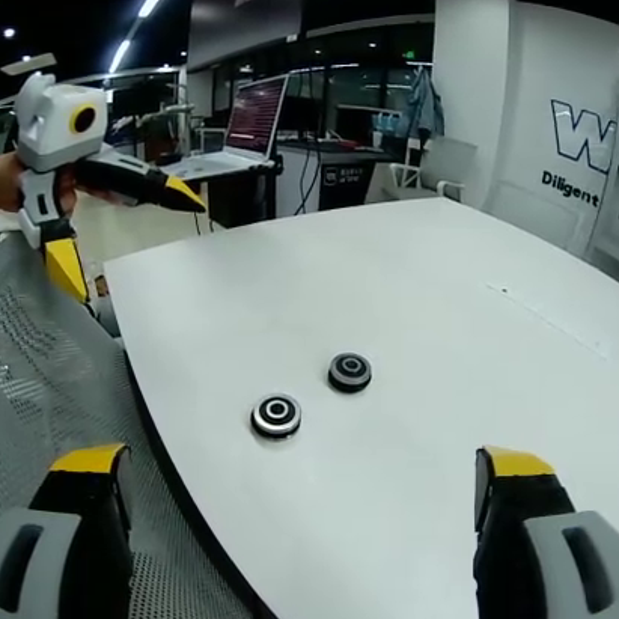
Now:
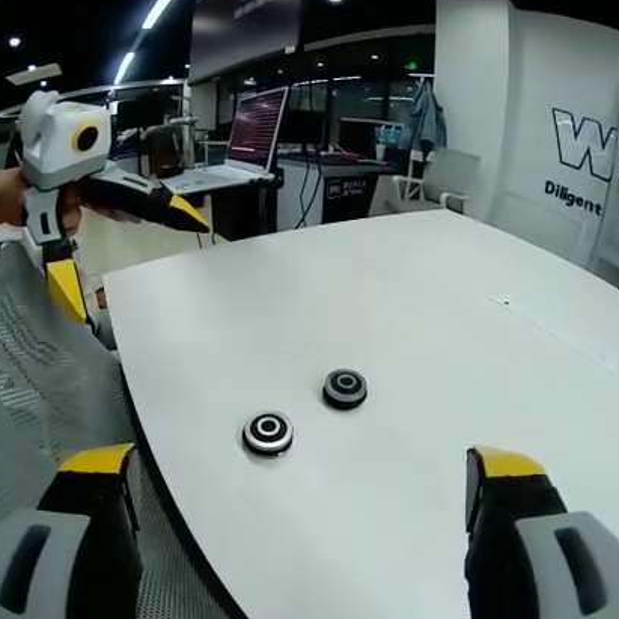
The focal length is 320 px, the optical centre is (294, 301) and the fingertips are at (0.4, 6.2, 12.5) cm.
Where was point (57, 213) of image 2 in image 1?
[54, 194]
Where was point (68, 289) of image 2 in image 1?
[68, 269]
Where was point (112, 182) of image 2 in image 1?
[107, 164]
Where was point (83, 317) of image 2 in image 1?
[85, 297]
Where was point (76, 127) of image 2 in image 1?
[73, 108]
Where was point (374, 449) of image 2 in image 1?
[379, 432]
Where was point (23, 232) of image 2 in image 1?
[20, 216]
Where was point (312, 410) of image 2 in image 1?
[318, 393]
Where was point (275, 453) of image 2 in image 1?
[283, 435]
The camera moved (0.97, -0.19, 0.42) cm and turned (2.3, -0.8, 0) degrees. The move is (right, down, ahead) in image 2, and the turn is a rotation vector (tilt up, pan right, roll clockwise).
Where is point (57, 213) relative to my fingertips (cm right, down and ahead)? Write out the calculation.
Same point in image 1: (54, 194)
Lens distortion: too large to triangulate
Depth by eye ≈ 20.7 cm
Right of the camera ≈ -19.9 cm
Down from the camera ≈ -7.5 cm
Offset = (right, down, depth) - fingertips = (-19.9, -7.5, 20.7) - (0.4, 6.2, 12.5) = (-20.3, -13.7, 8.2) cm
Is that point where the fingertips would close? no
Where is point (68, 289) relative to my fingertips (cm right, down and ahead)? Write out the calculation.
Same point in image 1: (68, 269)
Lens distortion: too large to triangulate
Depth by eye ≈ 17.0 cm
Right of the camera ≈ -14.7 cm
Down from the camera ≈ -0.8 cm
Offset = (right, down, depth) - fingertips = (-14.7, -0.8, 17.0) - (0.4, 6.2, 12.5) = (-15.1, -7.0, 4.5) cm
Is that point where the fingertips would close? no
